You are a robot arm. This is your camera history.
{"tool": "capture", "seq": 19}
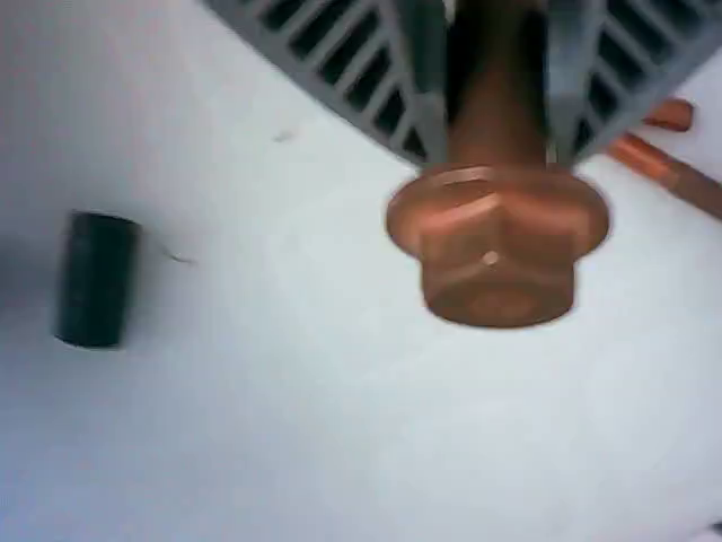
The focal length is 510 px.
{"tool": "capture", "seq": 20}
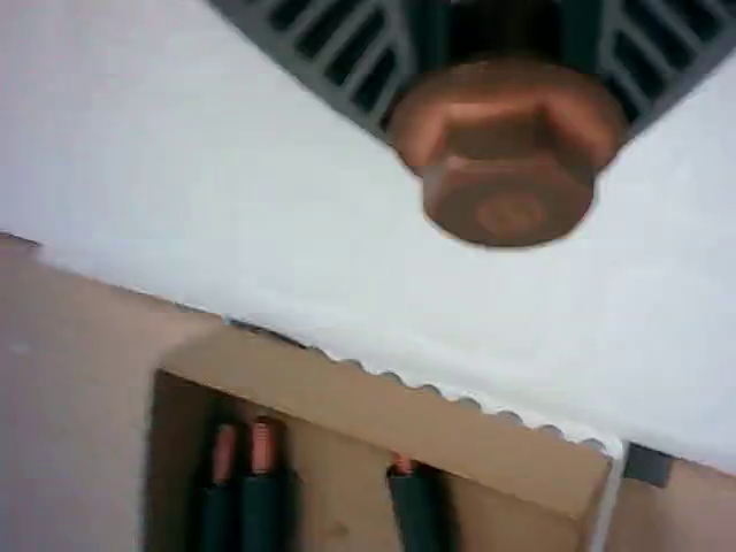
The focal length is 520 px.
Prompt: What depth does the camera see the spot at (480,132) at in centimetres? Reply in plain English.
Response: The spot at (480,132) has a depth from the camera of 6.8 cm.

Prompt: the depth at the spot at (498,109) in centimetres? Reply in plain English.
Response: The picture puts the spot at (498,109) at a depth of 6.7 cm.

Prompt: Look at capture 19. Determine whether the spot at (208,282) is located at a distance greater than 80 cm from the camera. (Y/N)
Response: N.

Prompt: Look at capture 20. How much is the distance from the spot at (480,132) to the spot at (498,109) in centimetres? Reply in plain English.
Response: The spot at (480,132) and the spot at (498,109) sit about 0.4 cm from each other.

